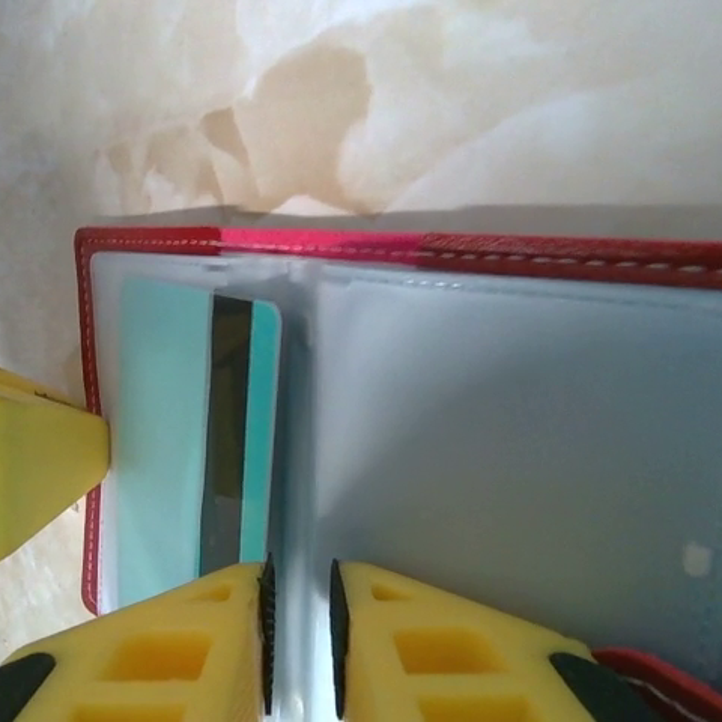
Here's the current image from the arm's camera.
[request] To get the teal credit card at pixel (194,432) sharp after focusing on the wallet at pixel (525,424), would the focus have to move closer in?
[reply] no
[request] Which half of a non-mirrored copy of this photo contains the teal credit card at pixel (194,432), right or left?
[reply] left
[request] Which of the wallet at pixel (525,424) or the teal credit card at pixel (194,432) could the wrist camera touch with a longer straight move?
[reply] the teal credit card
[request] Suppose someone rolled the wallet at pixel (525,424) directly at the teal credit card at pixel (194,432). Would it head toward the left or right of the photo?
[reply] left
